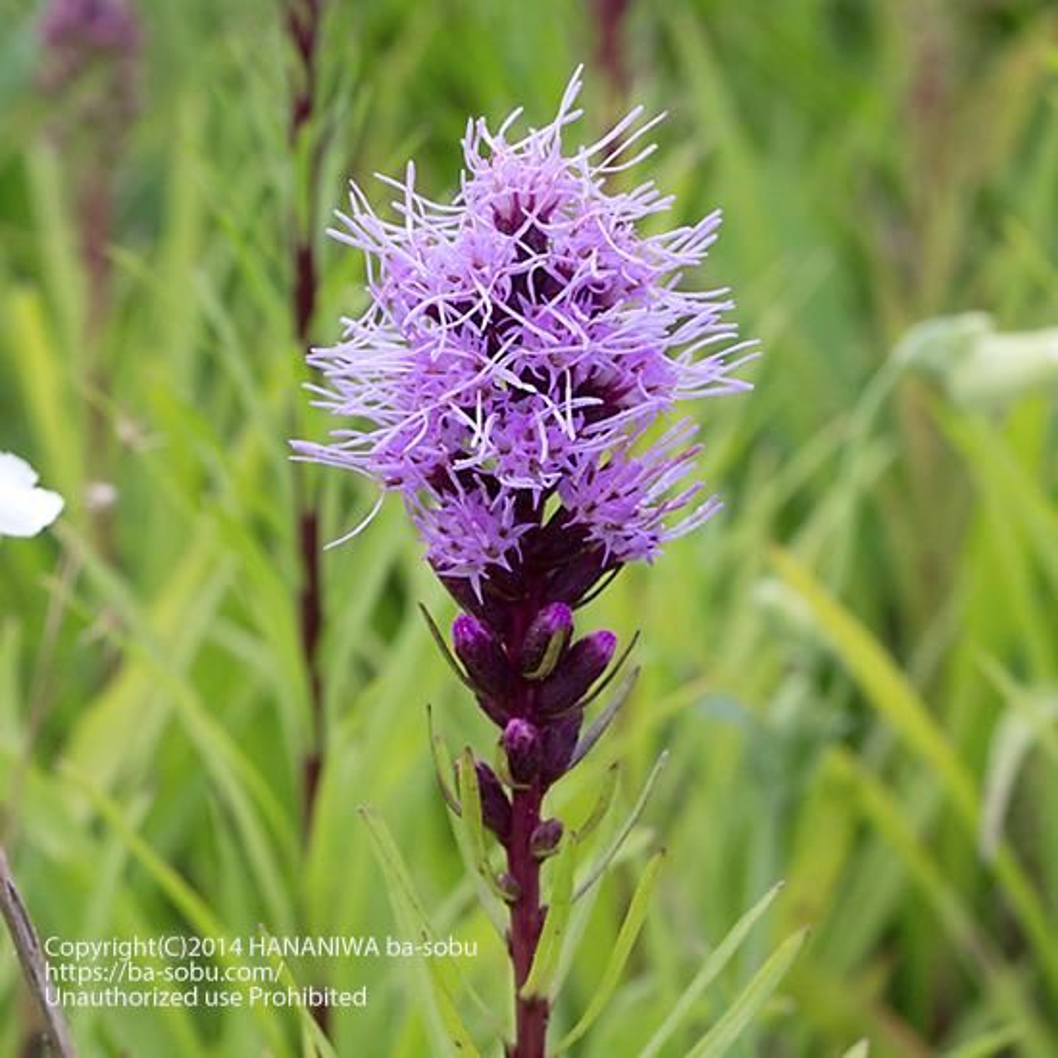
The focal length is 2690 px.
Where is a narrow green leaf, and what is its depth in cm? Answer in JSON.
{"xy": [553, 922], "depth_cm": 25.6}
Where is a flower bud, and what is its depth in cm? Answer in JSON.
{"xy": [576, 672], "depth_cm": 25.4}
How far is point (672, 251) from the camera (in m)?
0.260
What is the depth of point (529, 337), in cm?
24.3
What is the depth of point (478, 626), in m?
0.256
